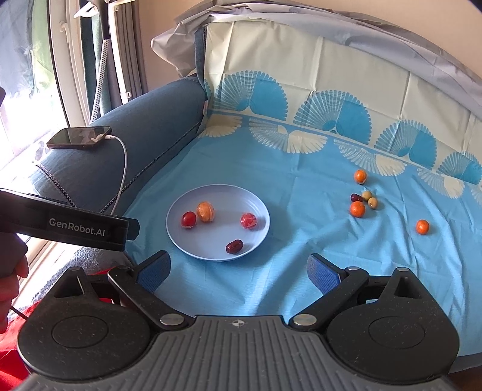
### From the camera's view, which side of the orange fruit located at x=357, y=208 should you push, right or left, to slide it away from the dark date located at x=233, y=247?
Left.

### Suppose a detector swapped the horizontal pixel positions of the phone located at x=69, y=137 and the dark date, with x growing rightward. Would the x-value it gives the phone be too small or too large?
Too large.

### If y coordinates were measured upward from the bottom edge of the photo, which of the dark date or the phone would have the larger y?
The phone.

### If air were blown at the phone from the photo's middle outward, which way would the phone be pushed, right or left?
Left.

### If you read the image row by row starting at the top edge, which of the dark date or the phone comes up first?
The phone.

